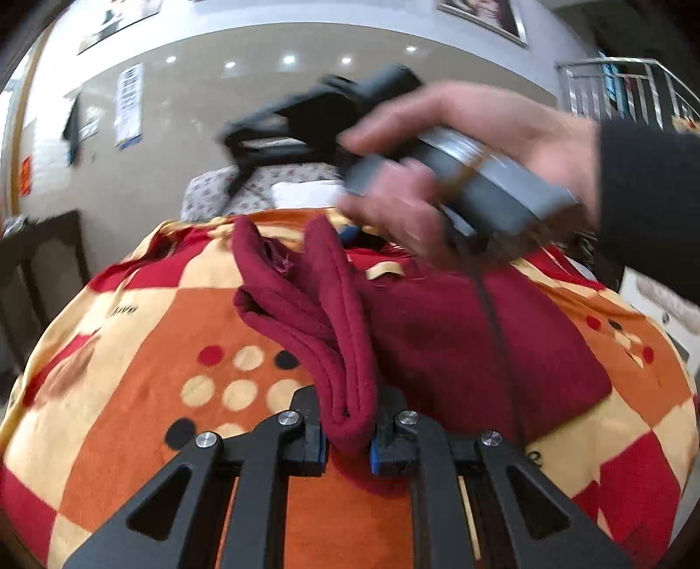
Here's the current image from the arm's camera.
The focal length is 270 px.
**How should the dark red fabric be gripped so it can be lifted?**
Pinch a fold firmly, then lift gently.

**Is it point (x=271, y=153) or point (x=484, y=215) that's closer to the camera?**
Point (x=484, y=215).

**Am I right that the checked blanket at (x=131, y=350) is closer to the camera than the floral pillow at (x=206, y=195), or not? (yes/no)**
Yes.

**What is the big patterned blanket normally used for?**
It is used to cover a bed and keep people warm.

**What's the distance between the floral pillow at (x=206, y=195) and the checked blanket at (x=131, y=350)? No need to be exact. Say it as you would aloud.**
Eighty-seven centimetres.

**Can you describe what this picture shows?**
A black gripper pinches a dark red piece of cloth over a colourful patterned blanket on a bed, while a hand holds a dark handheld device with another gripper-like end above it.

